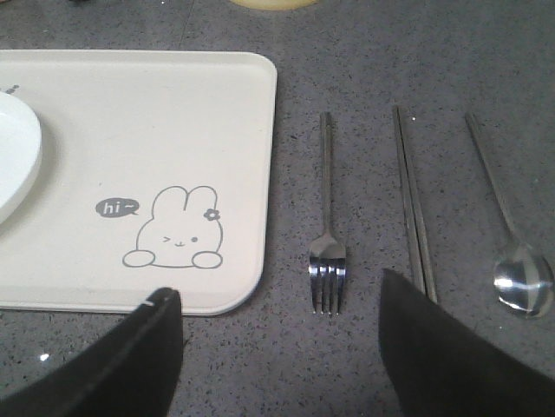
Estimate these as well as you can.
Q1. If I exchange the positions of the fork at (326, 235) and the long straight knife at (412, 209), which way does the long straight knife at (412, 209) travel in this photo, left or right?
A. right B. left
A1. B.

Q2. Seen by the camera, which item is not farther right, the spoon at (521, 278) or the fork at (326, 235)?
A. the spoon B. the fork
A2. B.

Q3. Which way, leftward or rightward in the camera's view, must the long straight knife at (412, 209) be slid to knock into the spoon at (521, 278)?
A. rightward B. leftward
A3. A.

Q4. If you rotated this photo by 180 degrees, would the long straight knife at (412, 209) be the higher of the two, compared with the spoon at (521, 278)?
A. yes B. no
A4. B.

